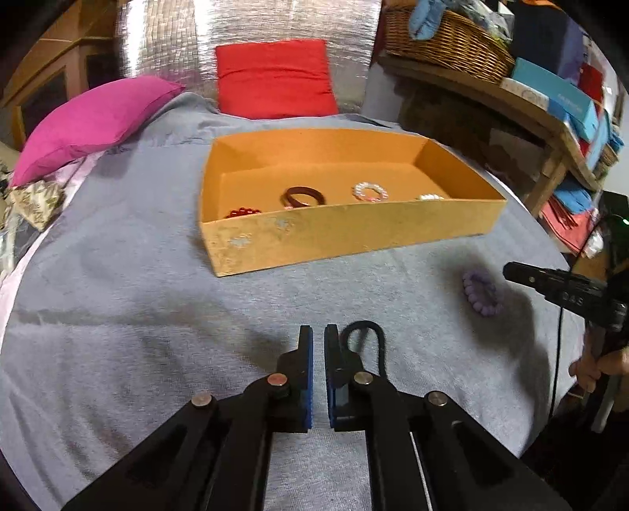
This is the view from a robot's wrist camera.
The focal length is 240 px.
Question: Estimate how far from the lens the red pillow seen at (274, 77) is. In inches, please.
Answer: I'd estimate 23.4 in.

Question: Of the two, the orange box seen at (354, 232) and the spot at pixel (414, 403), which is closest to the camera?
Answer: The spot at pixel (414, 403) is the nearer one.

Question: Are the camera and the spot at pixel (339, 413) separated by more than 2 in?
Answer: yes

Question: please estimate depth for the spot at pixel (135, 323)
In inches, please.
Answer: About 6.4 in.

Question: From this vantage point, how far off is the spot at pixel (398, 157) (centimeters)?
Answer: Estimated at 38.0 cm.

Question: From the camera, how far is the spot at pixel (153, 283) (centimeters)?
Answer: The camera is 19.1 cm from the spot at pixel (153, 283).

